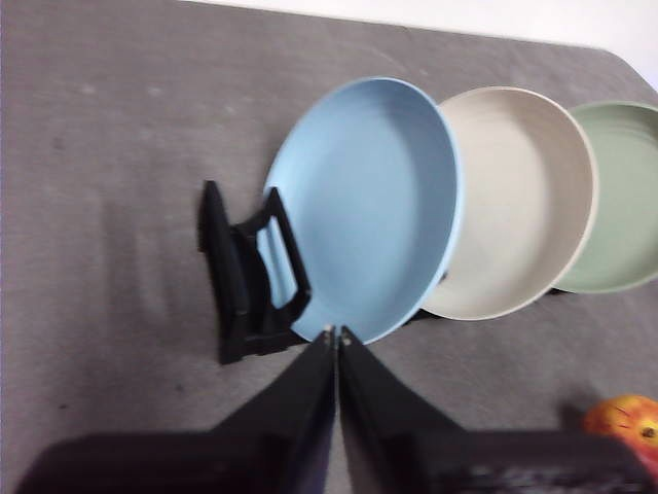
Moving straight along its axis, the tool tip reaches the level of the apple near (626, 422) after 0.19 m.
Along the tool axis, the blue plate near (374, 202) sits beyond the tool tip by 0.24 m.
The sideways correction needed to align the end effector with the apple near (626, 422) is 0.23 m to the right.
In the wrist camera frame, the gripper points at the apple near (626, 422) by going down.
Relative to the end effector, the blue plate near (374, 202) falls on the right.
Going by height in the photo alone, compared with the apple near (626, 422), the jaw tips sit higher.
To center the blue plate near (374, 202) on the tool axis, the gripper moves 0.03 m to the right and 0.02 m down.
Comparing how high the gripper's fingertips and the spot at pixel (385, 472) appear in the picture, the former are higher.
